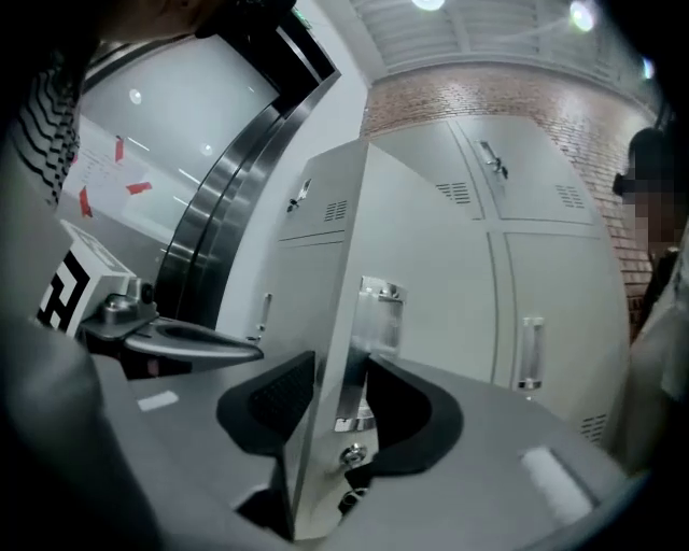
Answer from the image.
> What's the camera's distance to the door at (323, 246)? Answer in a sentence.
The z-distance from the camera to the door at (323, 246) is 40.9 cm.
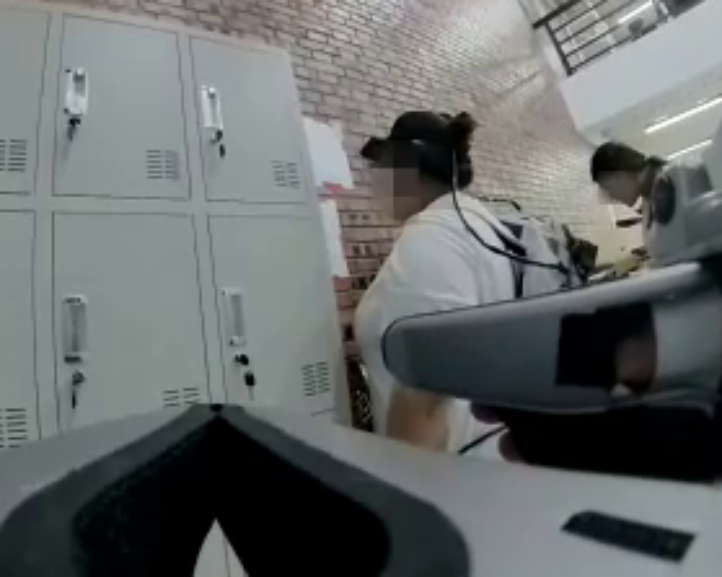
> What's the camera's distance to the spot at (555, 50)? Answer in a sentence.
The z-distance from the camera to the spot at (555, 50) is 443.6 cm.
